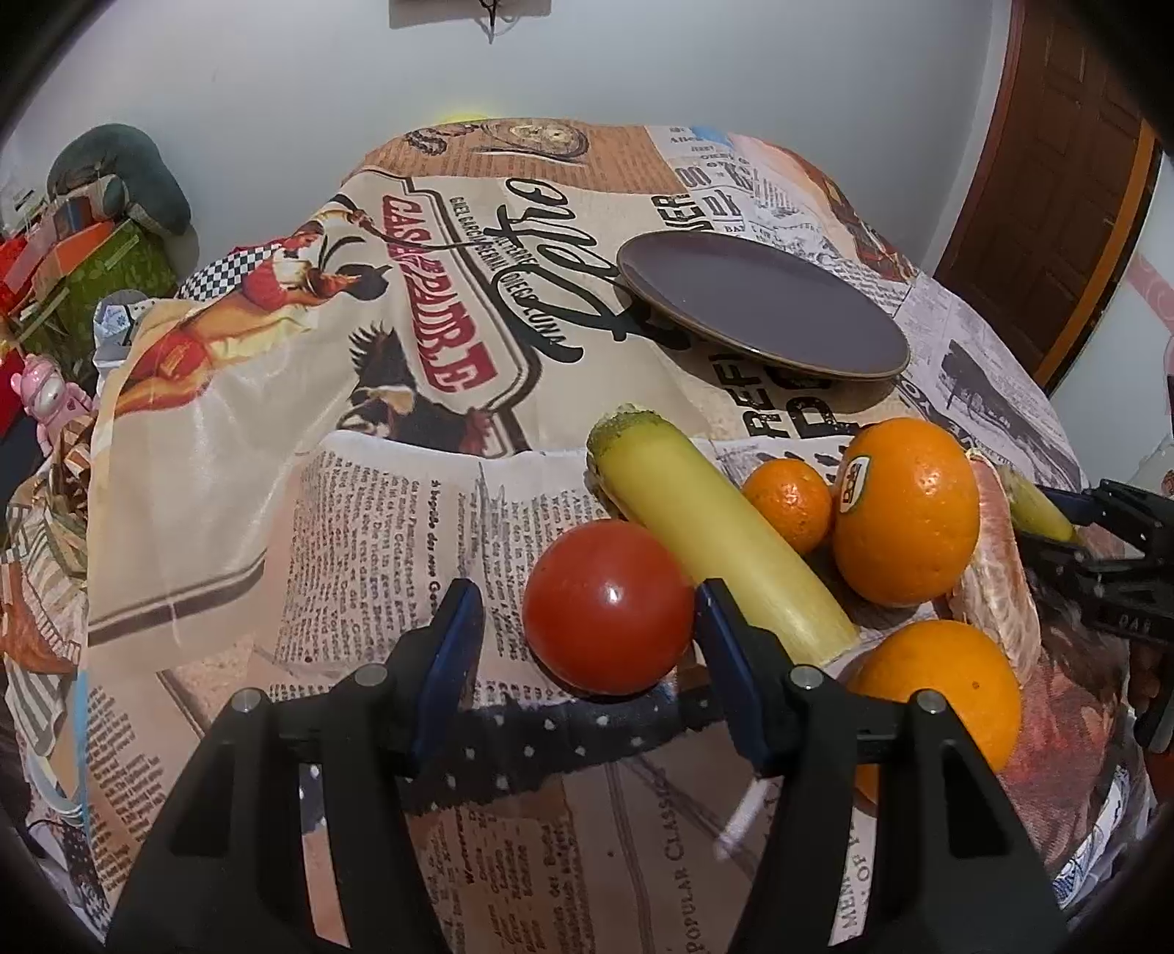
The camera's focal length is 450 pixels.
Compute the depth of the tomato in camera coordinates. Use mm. 103 mm
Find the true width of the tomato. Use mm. 44 mm
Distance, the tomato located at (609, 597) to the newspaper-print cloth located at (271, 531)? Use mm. 145 mm
